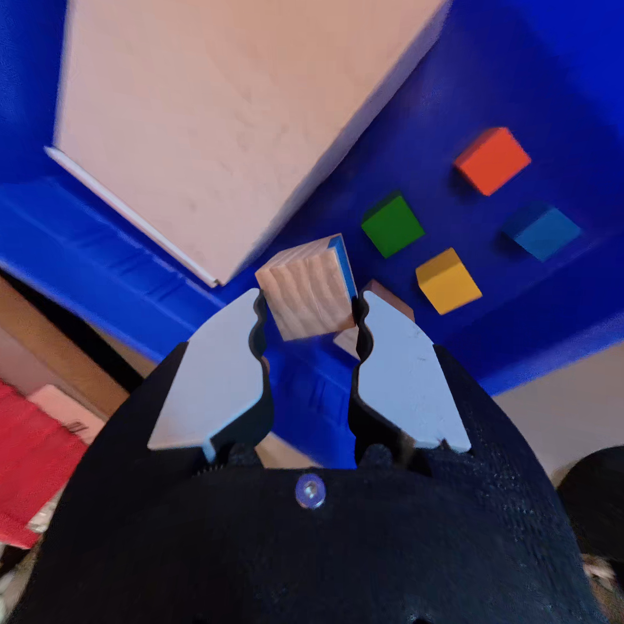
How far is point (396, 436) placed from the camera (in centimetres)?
6.4

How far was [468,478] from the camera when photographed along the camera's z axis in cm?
5.6

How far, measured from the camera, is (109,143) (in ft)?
0.41

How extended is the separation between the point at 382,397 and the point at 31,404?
17.79 inches

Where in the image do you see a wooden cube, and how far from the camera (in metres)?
[304, 286], 0.121 metres

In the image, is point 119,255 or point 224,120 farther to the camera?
point 119,255

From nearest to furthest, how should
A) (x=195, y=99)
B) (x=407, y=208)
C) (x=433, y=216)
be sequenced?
(x=195, y=99)
(x=407, y=208)
(x=433, y=216)

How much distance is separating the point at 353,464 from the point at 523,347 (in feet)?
0.39

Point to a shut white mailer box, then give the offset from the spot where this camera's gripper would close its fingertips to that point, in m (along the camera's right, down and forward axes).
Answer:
(202, 118), offset (-0.045, -0.071, -0.036)

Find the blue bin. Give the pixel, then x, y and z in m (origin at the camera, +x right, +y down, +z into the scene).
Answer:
[101, 243], at (-0.118, -0.038, 0.147)

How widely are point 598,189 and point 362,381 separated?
0.16 meters

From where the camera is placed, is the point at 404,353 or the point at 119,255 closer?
the point at 404,353

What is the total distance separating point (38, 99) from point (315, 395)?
20.9cm

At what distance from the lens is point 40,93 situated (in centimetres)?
12.3

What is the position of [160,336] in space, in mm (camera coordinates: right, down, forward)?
(-79, 13, 137)

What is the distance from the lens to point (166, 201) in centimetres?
13.3

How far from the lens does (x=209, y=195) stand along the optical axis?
126 millimetres

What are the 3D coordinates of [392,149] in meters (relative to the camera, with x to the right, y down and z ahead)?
(0.044, -0.089, 0.143)

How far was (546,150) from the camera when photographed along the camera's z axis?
128 mm

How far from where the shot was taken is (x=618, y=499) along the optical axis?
22.0 cm
